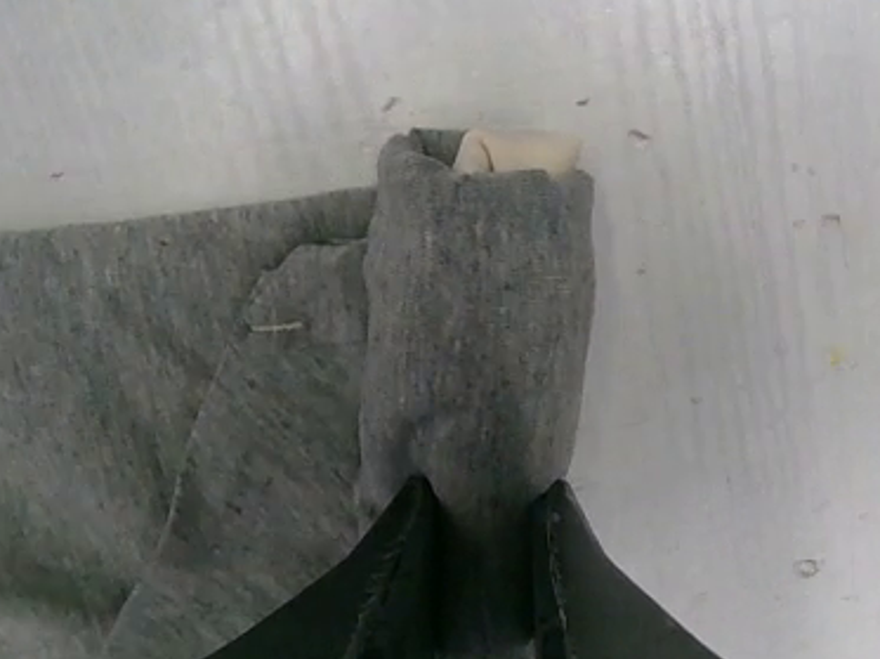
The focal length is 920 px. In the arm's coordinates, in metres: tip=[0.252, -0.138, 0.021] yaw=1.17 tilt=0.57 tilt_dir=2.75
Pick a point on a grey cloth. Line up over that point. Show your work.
Grey cloth: at (74, 445)
Where the gripper would land: (493, 492)
Offset right in the image ≈ -0.069 m
Offset up in the image ≈ 0.006 m
Image right, in the arm's axes = (cos(yaw), sin(yaw)) = (cos(1.17), sin(1.17)) = (0.390, 0.921)
Image up, in the arm's axes = (-sin(yaw), cos(yaw)) = (-0.921, 0.390)
Move = offset right * image right + offset up * image up = -0.069 * (0.390, 0.921) + 0.006 * (-0.921, 0.390) = (-0.032, -0.061) m
New position = tip + move = (0.252, -0.138) + (-0.032, -0.061) = (0.220, -0.199) m
Length of the move = sqrt((-0.032)^2 + (-0.061)^2) = 0.069 m
Lined up to begin with (within 0.02 m)? 0.069 >= 0.02, so no
